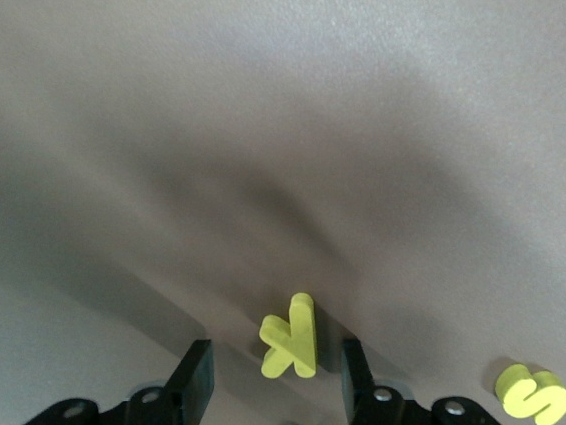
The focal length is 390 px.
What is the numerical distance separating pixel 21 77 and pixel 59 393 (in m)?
0.136

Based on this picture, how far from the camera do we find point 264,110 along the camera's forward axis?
0.126 metres

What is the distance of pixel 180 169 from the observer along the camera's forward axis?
13.6cm

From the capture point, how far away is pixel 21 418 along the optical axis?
0.609 ft

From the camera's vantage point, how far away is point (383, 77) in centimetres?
11.8

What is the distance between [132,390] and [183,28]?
149 millimetres

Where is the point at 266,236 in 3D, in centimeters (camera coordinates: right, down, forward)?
(-0.6, 0.9, 14.0)

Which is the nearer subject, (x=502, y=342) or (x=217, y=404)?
(x=502, y=342)

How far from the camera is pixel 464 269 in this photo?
135 mm

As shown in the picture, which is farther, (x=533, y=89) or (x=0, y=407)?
(x=0, y=407)

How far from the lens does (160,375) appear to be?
0.168 m

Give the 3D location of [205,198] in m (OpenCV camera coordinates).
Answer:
(-0.027, -0.005, 0.138)

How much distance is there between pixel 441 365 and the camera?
149mm

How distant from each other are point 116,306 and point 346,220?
0.324 feet

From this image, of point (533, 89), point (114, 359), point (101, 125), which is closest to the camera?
point (533, 89)

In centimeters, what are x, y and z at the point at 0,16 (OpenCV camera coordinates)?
(-8.9, -6.2, 12.6)

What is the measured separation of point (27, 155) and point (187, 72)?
67mm

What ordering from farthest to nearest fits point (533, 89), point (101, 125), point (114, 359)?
point (114, 359) → point (101, 125) → point (533, 89)

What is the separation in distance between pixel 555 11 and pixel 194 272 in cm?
14.3

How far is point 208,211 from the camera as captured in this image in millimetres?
140

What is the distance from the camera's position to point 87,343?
0.546ft

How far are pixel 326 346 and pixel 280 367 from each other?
0.065 ft

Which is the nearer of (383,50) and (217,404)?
(383,50)
